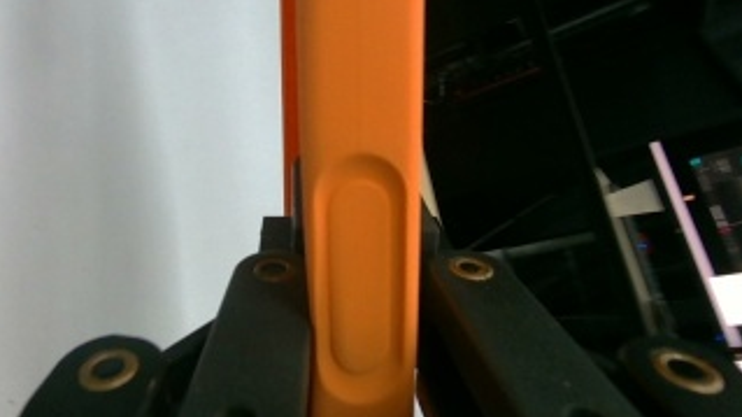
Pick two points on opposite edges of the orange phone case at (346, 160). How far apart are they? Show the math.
Real span ≈ 1.3 cm
Edges: (303, 160), (419, 160)
Span in pixels = 419 − 303 = 116 px
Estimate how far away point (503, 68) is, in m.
1.970
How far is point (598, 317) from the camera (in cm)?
155.7
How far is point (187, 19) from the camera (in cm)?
26.7
